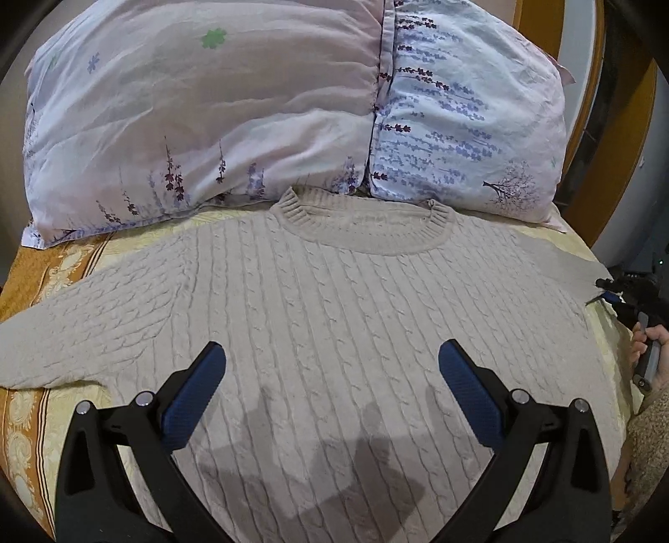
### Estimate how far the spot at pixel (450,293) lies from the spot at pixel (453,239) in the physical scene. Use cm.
8.6 centimetres or so.

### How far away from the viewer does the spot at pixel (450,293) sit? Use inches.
It's roughly 8.9 inches from the lens.

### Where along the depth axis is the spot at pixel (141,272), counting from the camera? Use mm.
Estimated at 196 millimetres.

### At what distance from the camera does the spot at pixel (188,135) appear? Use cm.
Looks like 19.9 centimetres.

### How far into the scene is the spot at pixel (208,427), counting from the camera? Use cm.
Its depth is about 12.4 centimetres.

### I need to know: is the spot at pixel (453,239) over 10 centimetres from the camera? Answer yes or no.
yes

